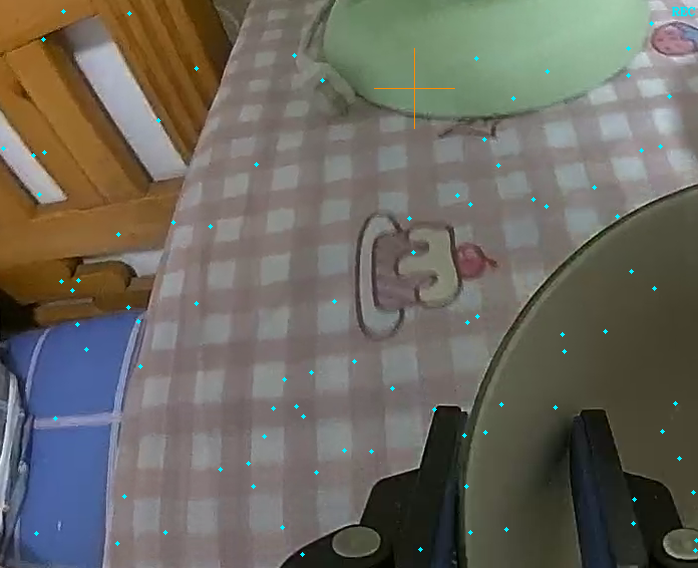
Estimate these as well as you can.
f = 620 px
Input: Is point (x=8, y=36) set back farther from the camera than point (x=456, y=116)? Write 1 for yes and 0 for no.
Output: 1
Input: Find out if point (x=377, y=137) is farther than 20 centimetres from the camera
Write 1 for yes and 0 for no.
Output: 1
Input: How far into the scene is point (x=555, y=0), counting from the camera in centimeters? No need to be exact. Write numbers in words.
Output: twenty-seven centimetres
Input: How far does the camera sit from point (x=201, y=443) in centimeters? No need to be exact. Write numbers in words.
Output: twenty-two centimetres
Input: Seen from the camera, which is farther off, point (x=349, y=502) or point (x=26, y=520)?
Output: point (x=26, y=520)
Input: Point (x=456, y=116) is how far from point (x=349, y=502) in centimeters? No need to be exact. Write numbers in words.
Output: seventeen centimetres
